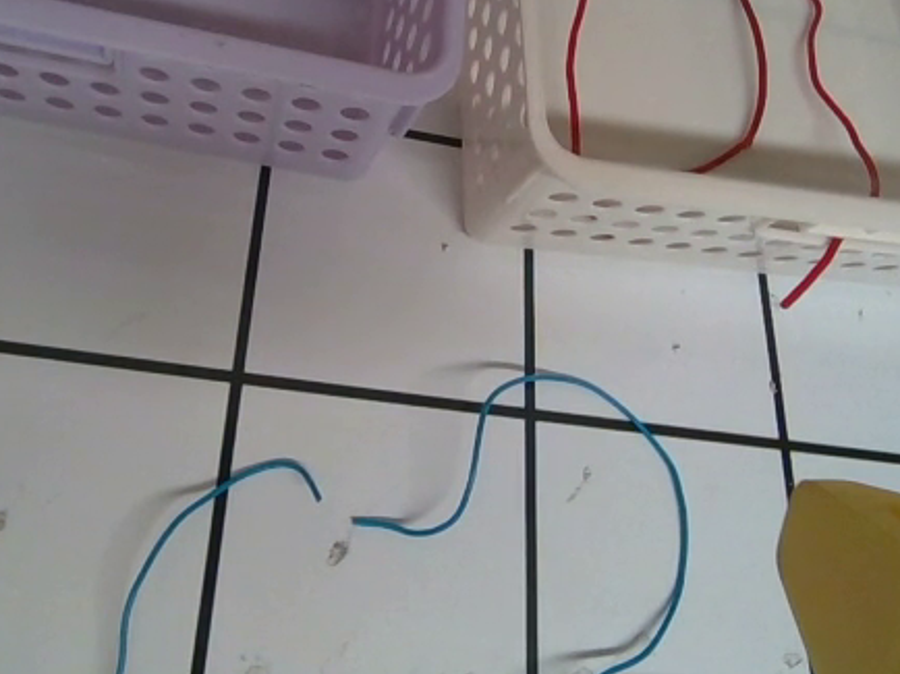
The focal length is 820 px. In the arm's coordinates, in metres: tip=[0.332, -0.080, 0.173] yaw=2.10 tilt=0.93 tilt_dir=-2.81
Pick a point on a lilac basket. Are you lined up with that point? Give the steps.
Lilac basket: at (121, 92)
Going straight down, the gripper lands at: (227, 573)
Gap right in the picture ≈ -0.046 m
Gap up in the picture ≈ 0.131 m
Picture right, in the arm's axes = (cos(yaw), sin(yaw)) = (cos(2.10), sin(2.10)) = (-0.505, 0.863)
Picture up, in the arm's axes = (-sin(yaw), cos(yaw)) = (-0.863, -0.505)
Move = gap right × picture right + gap up × picture up = -0.046 × (-0.505, 0.863) + 0.131 × (-0.863, -0.505) = (-0.090, -0.106) m
New position = tip + move = (0.332, -0.080) + (-0.090, -0.106) = (0.242, -0.186) m
Length of the move = √((-0.090)² + (-0.106)²) = 0.139 m
Lined up (within 0.02 m)? 0.139 ≥ 0.02, so no
